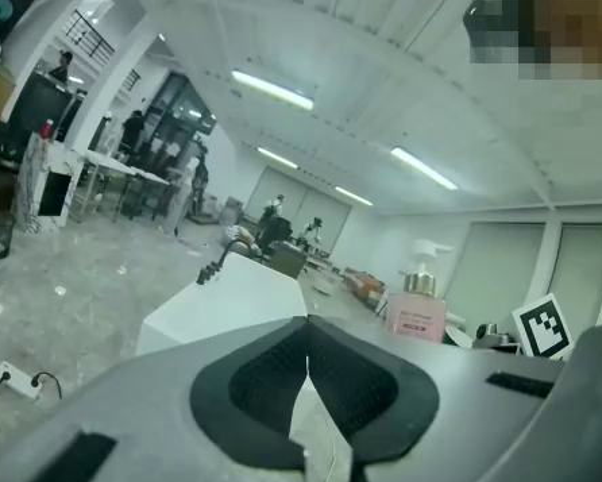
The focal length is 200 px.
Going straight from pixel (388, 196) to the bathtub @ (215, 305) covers 5.2 m.
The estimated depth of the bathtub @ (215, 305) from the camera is 1.0 m.
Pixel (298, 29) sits 1.4 m from the camera.
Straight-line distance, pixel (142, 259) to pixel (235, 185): 4.2 m.
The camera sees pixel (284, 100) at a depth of 2.9 m.
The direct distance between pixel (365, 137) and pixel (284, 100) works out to 1.5 m.
